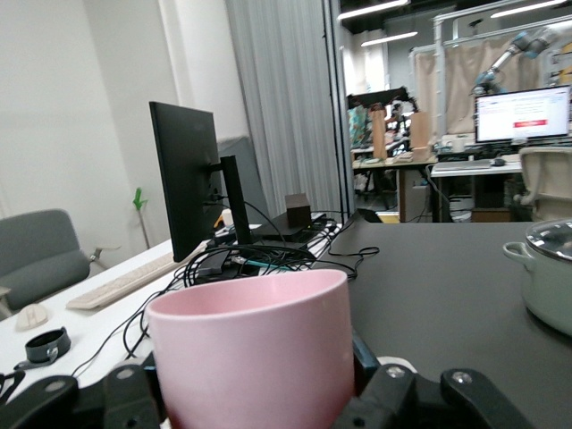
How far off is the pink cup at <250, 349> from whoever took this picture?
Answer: around 0.094 meters
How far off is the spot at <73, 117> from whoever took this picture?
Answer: around 2.153 meters
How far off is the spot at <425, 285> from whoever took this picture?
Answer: around 0.768 meters
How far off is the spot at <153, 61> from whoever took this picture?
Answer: around 2.147 meters
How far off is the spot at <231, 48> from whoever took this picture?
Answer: around 2.501 meters
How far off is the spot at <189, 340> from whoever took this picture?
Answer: around 0.095 meters
